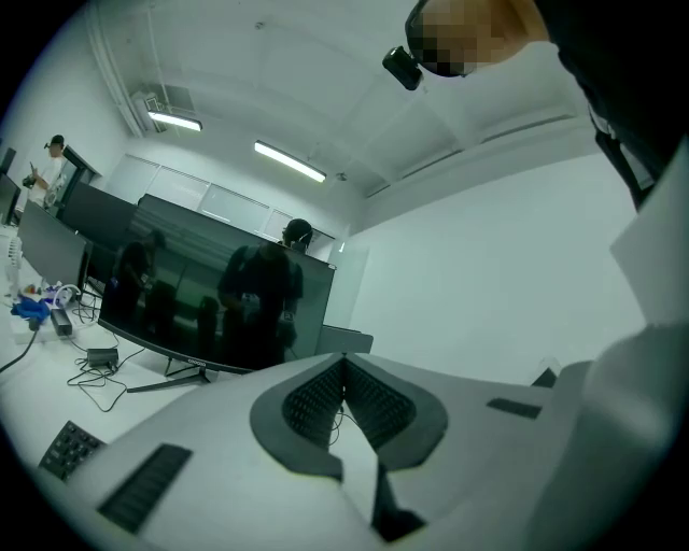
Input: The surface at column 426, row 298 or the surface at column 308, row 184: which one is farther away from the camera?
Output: The surface at column 308, row 184
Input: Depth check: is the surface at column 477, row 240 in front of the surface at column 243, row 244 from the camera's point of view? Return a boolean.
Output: False
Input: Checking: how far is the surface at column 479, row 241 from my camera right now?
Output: 112 cm
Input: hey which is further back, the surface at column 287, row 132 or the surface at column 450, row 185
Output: The surface at column 287, row 132
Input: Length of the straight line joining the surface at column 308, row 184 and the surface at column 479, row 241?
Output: 290 cm
